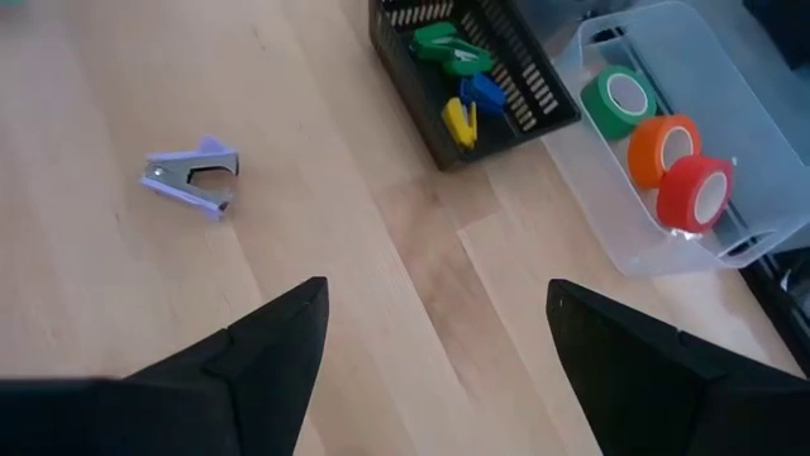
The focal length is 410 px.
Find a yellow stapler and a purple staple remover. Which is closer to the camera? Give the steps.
Yellow stapler: at (460, 118), depth ≈ 31.3 cm
Purple staple remover: at (172, 166), depth ≈ 24.8 cm
Compare the depths: 24.8 < 31.3
Closer: purple staple remover
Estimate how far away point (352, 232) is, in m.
0.282
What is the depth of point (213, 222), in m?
0.259
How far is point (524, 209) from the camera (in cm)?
32.7
